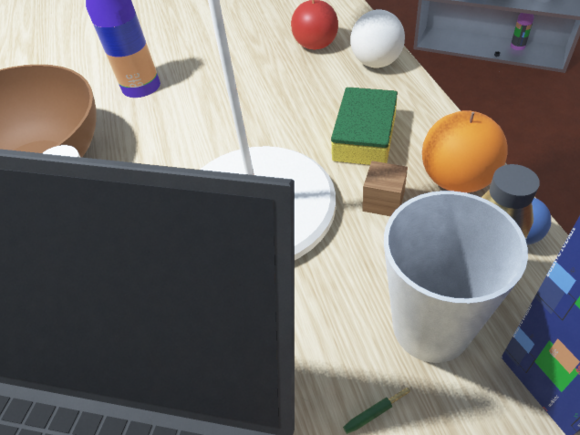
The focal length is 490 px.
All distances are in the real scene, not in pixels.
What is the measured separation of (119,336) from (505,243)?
0.861ft

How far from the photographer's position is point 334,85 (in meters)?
0.613

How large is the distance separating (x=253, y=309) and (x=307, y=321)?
12.5 centimetres

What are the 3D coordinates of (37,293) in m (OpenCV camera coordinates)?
(-0.162, 0.049, 0.326)

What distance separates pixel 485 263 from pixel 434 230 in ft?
0.141

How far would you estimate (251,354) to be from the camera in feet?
1.002

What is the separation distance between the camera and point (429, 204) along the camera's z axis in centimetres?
33.7

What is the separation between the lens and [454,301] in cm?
27.7

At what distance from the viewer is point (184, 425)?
347 mm

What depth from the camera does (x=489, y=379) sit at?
356 millimetres

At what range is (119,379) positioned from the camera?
13.69 inches

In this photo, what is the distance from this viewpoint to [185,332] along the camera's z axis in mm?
310

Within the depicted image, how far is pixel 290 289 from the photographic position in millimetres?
275

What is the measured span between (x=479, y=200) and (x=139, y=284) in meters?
0.225

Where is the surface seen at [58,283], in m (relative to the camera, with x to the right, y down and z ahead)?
(-0.145, 0.041, 0.317)

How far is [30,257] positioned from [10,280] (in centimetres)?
2.9

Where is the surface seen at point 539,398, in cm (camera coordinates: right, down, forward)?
(17.8, 12.9, 33.8)
